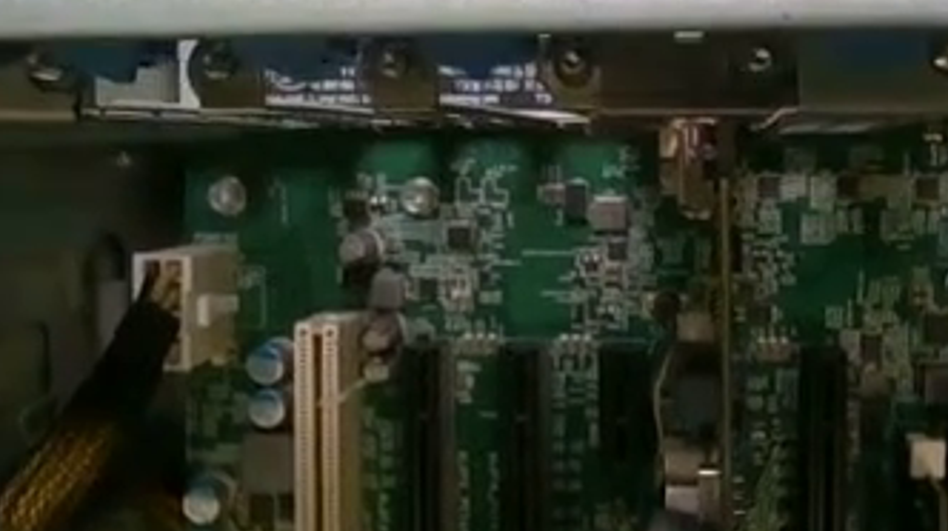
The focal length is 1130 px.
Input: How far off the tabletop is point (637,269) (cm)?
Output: Approx. 0.0 cm.
